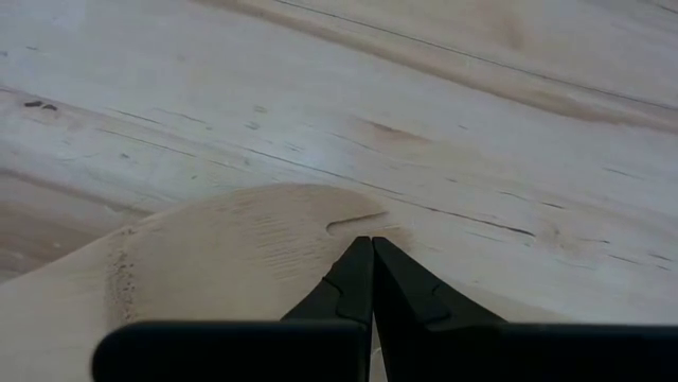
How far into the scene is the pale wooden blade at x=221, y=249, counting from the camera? around 11.1 cm
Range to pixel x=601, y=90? around 12.6 cm
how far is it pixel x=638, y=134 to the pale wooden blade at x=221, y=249 around 15.3 cm
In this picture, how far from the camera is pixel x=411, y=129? around 12.1 cm
